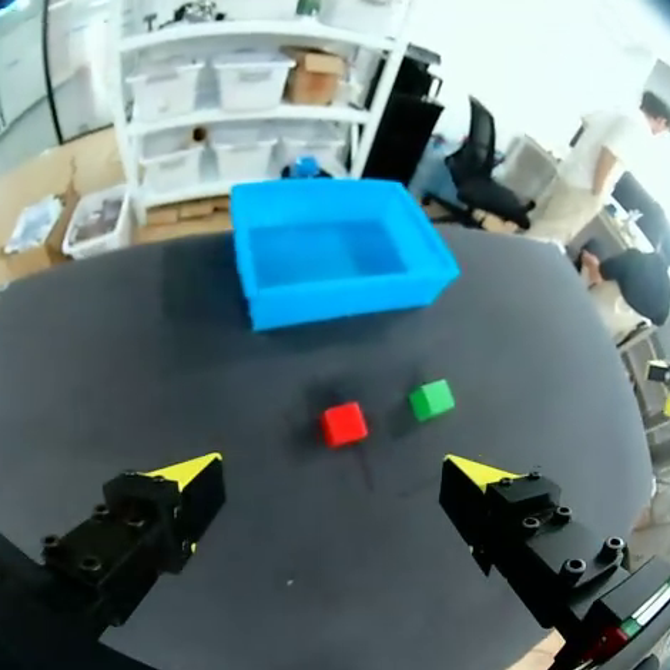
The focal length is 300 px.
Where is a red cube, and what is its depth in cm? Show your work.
Location: (342, 421)
Edges: (324, 430), (362, 419)
Size in the image = √((362 − 324)² + (430 − 419)²) = 40 px
Real size ≈ 3.5 cm
Depth = focal length × real size / size in the image = 300 × 3.5 / 40 = 26.2 cm
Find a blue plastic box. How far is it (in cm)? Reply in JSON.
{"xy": [327, 248], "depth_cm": 37.1}
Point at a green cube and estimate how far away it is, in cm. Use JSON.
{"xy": [431, 399], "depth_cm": 27.8}
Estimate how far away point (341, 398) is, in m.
0.290
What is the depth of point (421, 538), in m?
0.242
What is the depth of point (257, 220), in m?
0.351
